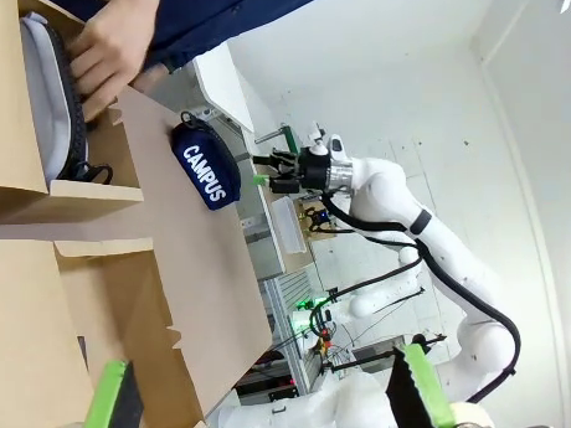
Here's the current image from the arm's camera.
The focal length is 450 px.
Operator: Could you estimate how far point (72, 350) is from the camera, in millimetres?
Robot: ~314 millimetres
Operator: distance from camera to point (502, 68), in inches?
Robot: ~131.2 inches
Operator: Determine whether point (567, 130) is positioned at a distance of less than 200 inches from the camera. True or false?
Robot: true
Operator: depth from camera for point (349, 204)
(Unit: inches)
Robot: ~42.1 inches
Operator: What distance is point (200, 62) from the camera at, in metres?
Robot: ~1.358 metres
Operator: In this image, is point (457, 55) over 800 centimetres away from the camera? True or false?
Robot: false
